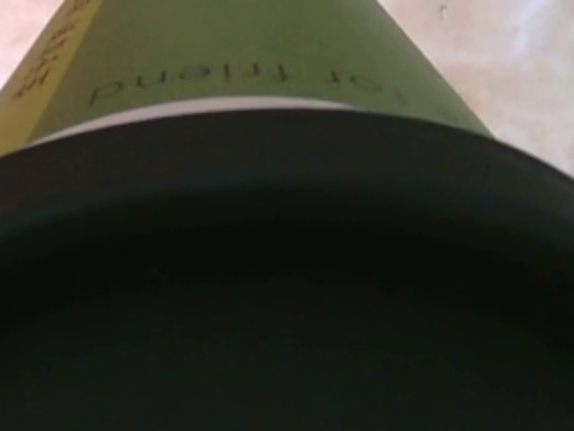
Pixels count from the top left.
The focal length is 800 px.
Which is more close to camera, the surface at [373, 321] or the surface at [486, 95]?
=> The surface at [373, 321]
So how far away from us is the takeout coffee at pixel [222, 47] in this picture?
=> ~7.6 centimeters
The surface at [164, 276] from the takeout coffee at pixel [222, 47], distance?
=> ~2.6 centimeters
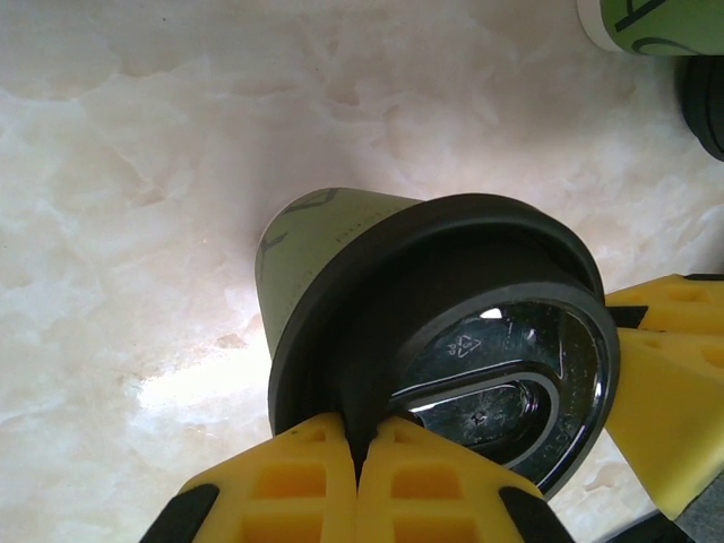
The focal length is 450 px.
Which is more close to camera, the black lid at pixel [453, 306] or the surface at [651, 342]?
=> The black lid at pixel [453, 306]
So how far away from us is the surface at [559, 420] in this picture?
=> ~10.6 centimeters
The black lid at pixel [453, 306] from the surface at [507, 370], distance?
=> ~2.7 centimeters
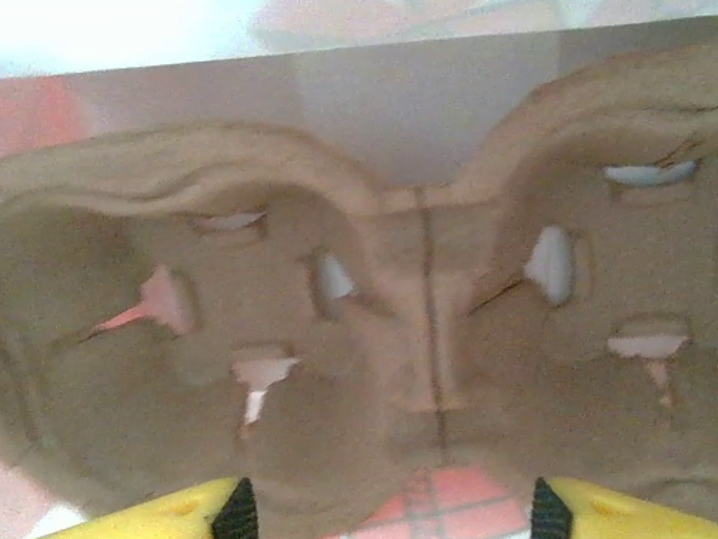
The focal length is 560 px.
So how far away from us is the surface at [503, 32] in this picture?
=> ~14.1 centimeters
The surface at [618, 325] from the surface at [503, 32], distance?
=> ~8.7 centimeters
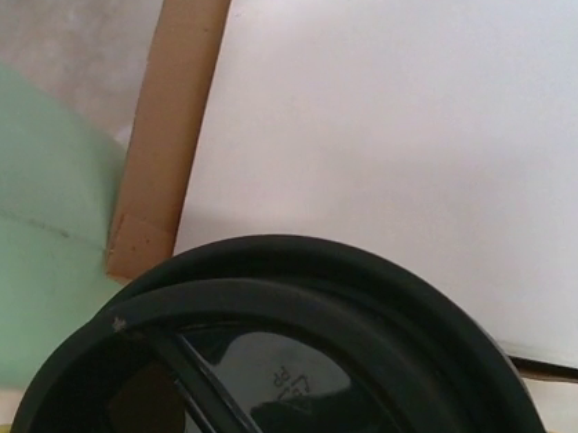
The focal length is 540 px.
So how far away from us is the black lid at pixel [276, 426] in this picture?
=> ~7.0 centimeters
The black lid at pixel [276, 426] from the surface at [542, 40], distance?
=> ~15.0 centimeters
